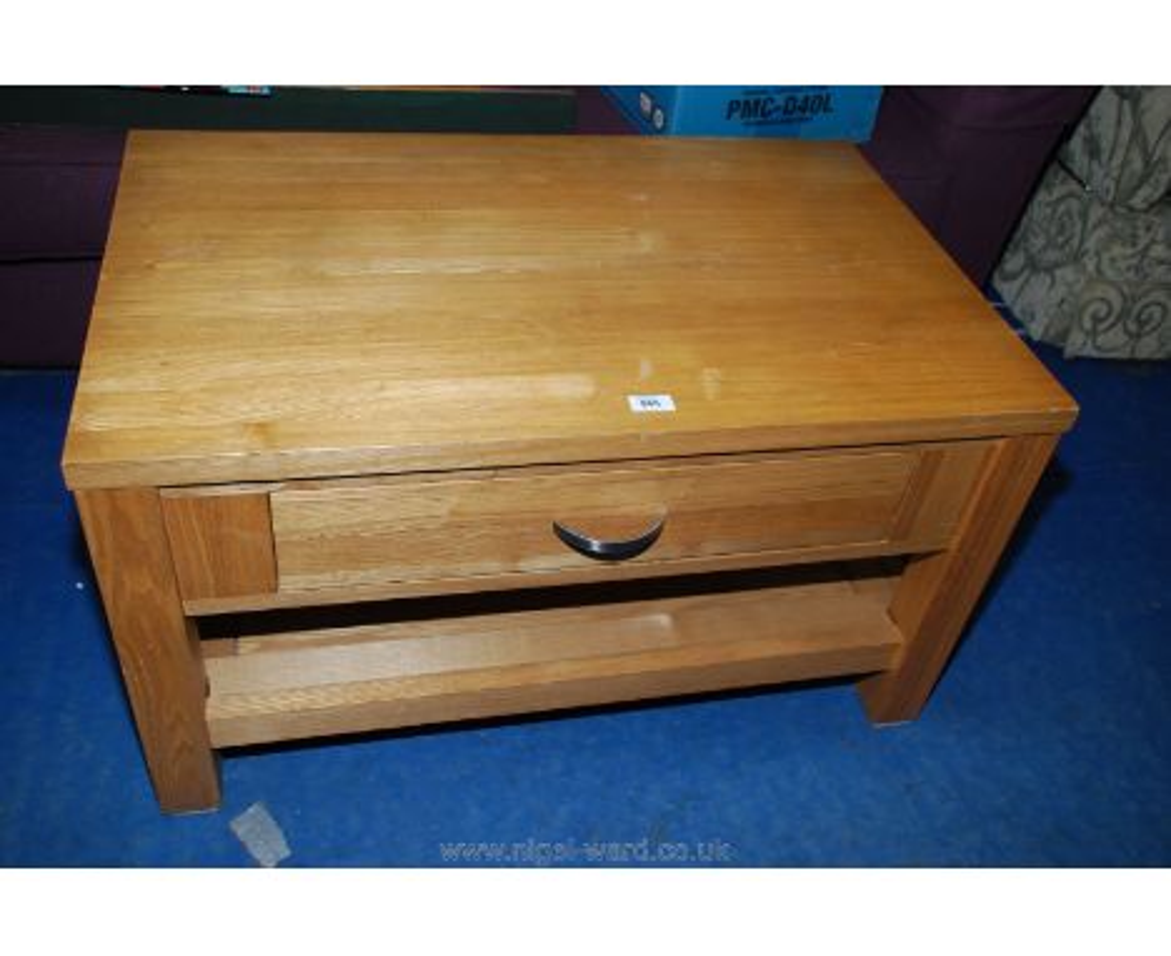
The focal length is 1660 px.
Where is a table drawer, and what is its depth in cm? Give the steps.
Location: (596, 514)
Endpoints: (276, 539), (962, 489)
Apparent span = √((962 − 276)² + (539 − 489)²) = 688 px
Physical span ≈ 60.8 cm
Distance from the camera = focal length × physical span ÷ apparent span = 1660 × 60.8 ÷ 688 = 146.7 cm
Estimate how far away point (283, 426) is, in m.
1.367
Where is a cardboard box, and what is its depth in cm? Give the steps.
Location: (751, 111)
Endpoints: (606, 93), (876, 111)
Apparent span = √((876 − 606)² + (111 − 93)²) = 271 px
Physical span ≈ 33.1 cm
Distance from the camera = focal length × physical span ÷ apparent span = 1660 × 33.1 ÷ 271 = 202.8 cm
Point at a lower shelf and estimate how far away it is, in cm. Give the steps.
Location: (539, 659)
Endpoints: (208, 699), (889, 624)
Apparent span = √((889 − 208)² + (699 − 624)²) = 685 px
Physical span ≈ 68.0 cm
Distance from the camera = focal length × physical span ÷ apparent span = 1660 × 68.0 ÷ 685 = 164.8 cm
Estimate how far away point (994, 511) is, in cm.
157.7
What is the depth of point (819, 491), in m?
1.509
